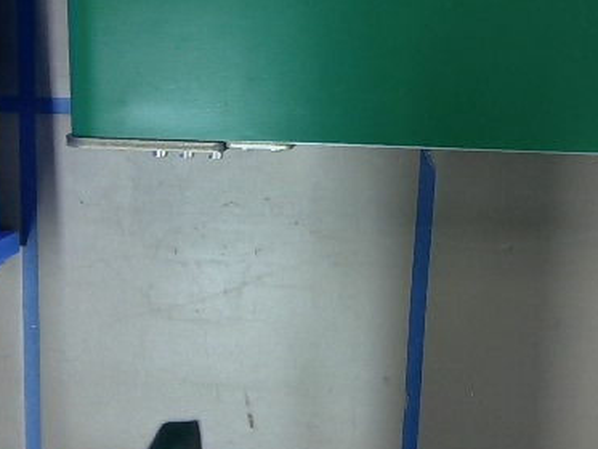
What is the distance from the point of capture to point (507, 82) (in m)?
0.358

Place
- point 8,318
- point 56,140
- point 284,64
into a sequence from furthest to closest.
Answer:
1. point 8,318
2. point 56,140
3. point 284,64

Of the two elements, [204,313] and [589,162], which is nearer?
[589,162]

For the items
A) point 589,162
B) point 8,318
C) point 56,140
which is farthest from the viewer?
point 8,318

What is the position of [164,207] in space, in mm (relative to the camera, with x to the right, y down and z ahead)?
(-81, -11, 464)

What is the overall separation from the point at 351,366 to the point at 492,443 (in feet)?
0.342

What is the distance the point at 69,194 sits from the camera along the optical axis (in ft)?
1.535

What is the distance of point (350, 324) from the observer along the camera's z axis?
0.470m

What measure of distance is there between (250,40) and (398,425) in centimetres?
26.3

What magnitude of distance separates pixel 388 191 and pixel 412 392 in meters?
0.130

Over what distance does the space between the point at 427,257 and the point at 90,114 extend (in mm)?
210

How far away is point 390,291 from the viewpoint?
0.462 m

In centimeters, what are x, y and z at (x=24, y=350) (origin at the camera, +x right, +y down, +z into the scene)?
(-17.1, 7.8, 49.4)

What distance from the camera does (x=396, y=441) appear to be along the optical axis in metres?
0.484

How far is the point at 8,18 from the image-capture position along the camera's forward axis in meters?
0.446

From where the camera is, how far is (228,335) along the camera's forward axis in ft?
1.572

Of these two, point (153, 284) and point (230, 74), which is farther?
point (153, 284)

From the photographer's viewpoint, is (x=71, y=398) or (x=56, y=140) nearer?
(x=56, y=140)

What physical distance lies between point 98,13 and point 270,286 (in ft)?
0.624

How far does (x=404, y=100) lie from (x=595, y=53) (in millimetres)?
97

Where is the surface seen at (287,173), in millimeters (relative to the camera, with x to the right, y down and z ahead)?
(-7, -31, 451)

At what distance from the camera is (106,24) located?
14.66 inches

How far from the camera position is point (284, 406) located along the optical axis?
0.486m
